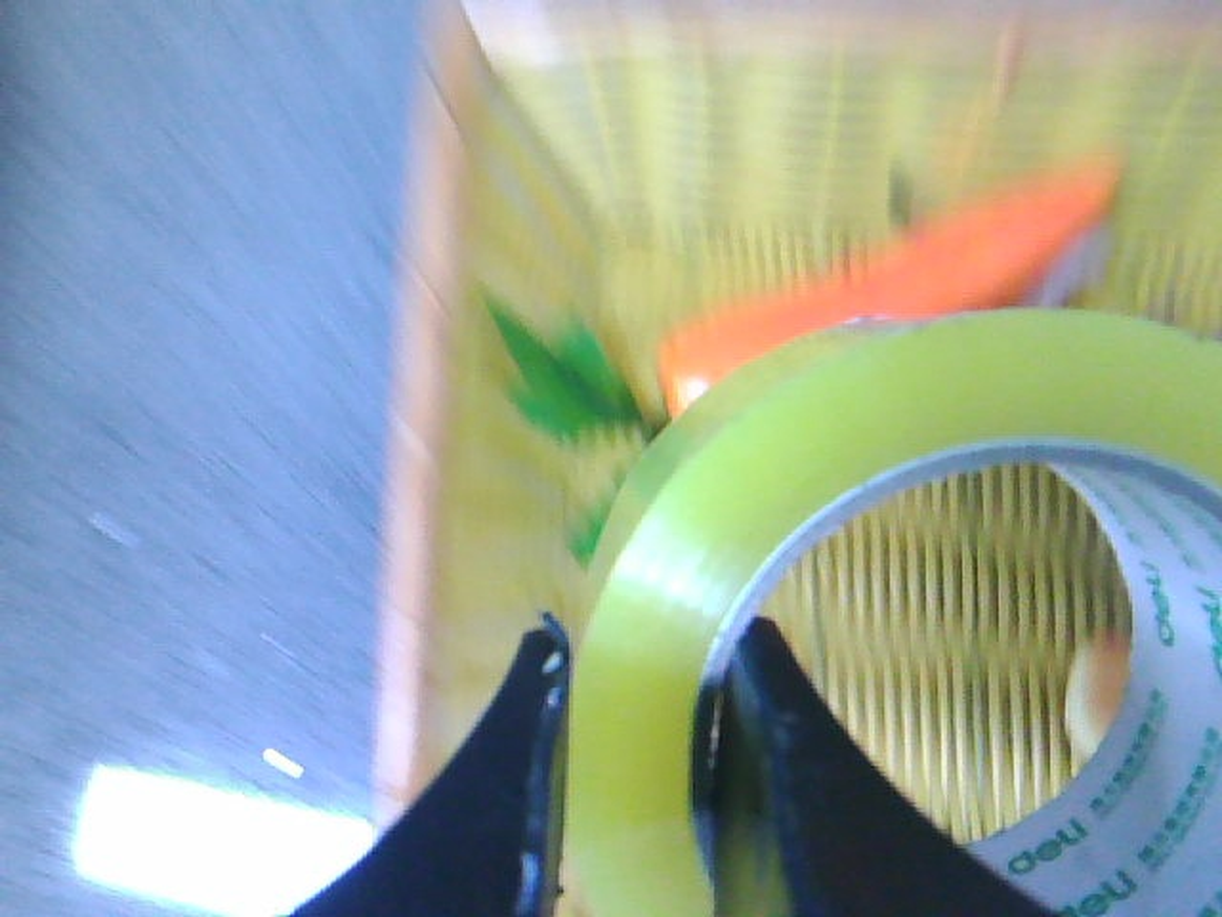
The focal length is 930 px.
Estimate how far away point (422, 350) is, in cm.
25.9
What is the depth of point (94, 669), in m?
0.319
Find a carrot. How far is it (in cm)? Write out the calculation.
Position in the image: (978, 256)
Edges: (665, 391), (1108, 203)
Span in the image = √((1108 − 665)² + (391 − 203)²) = 481 px
Actual span ≈ 13.6 cm
Distance from the camera = focal length × actual span / span in the image = 930 × 13.6 / 481 = 26.3 cm
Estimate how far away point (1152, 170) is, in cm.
27.2
